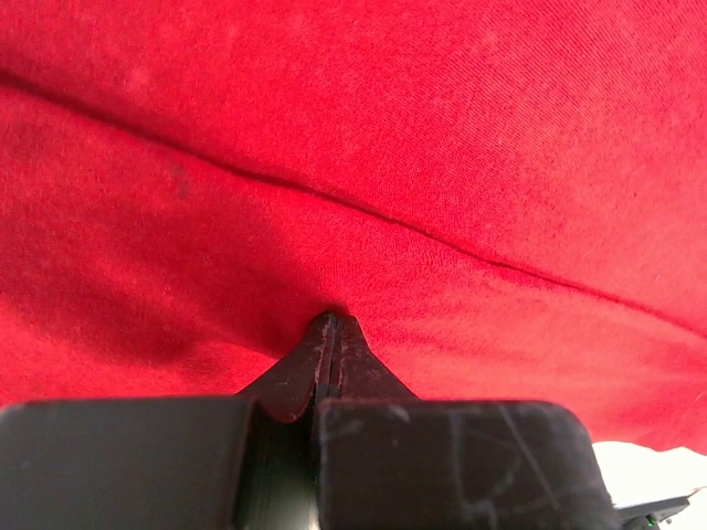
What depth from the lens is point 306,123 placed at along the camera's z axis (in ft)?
0.350

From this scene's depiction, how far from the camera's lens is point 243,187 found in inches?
4.38

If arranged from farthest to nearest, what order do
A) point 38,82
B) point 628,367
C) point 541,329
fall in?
point 628,367
point 541,329
point 38,82

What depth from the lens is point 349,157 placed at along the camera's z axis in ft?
0.378

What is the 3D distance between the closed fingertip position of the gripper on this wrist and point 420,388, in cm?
5.9

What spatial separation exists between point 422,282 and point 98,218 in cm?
9.5

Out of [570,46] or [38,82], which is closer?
[38,82]

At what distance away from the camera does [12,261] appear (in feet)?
0.347

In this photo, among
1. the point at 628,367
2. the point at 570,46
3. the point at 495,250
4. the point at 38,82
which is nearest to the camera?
the point at 38,82

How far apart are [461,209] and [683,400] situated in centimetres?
25.2

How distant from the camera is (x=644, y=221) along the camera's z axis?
0.531 ft

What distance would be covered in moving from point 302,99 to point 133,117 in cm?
3.8

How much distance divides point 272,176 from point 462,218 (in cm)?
6.2

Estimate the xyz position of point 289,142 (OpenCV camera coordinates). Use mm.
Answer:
(-17, -32, 108)

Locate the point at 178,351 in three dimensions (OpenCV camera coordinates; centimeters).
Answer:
(-5.7, 2.6, 13.8)

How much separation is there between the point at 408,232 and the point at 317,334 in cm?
4.3

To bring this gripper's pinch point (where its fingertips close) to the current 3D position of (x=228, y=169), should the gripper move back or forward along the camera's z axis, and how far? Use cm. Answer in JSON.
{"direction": "back", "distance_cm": 4.0}

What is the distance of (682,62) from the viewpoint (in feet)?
0.411

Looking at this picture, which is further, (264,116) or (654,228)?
(654,228)

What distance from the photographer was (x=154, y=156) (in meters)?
0.102

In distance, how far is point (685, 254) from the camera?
181mm

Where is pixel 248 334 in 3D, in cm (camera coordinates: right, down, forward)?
(-3.5, 2.0, 14.1)

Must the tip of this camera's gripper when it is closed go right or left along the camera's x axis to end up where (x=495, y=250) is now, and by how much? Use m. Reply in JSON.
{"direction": "right", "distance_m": 0.054}

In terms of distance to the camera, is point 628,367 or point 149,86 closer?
point 149,86

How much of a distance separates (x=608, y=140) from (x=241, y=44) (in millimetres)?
113

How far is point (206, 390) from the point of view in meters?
0.152

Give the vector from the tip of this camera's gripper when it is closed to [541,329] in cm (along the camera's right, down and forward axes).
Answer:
(8.2, 0.8, 2.7)
